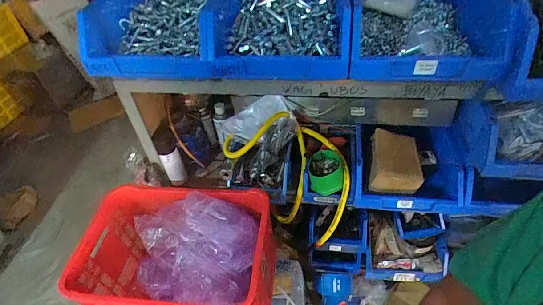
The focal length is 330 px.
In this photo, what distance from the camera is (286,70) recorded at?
0.71 m

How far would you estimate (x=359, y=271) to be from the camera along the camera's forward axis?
1.29 m

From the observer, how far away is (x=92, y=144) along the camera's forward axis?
1.91 m

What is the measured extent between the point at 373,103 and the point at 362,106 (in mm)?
34

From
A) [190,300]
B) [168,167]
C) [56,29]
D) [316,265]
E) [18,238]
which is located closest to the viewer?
[190,300]

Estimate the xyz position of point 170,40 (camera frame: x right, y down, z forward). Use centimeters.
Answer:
(-25.0, -27.8, 80.8)

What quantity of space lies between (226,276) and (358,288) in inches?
23.95

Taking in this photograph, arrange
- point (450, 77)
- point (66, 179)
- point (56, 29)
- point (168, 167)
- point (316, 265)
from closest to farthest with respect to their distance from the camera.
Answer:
1. point (450, 77)
2. point (168, 167)
3. point (316, 265)
4. point (66, 179)
5. point (56, 29)

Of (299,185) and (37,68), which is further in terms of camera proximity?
(37,68)

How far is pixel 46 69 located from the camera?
2075 mm

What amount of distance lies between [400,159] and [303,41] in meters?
0.52

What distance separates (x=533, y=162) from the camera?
2.634 ft

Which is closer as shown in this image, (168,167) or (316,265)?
(168,167)

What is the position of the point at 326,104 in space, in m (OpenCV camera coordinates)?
(0.175, -0.153, 1.030)

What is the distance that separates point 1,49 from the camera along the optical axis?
86.17 inches

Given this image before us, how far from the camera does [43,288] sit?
1446 mm

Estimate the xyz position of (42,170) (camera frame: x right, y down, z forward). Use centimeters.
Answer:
(-133.3, 10.7, 189.3)

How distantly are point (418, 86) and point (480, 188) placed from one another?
0.37 m

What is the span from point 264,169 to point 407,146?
46.3cm

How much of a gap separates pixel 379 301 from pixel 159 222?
2.867 feet

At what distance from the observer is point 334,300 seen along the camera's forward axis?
123.3 centimetres

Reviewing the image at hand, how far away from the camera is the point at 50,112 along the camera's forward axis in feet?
7.38

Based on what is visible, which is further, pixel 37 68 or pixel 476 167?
pixel 37 68
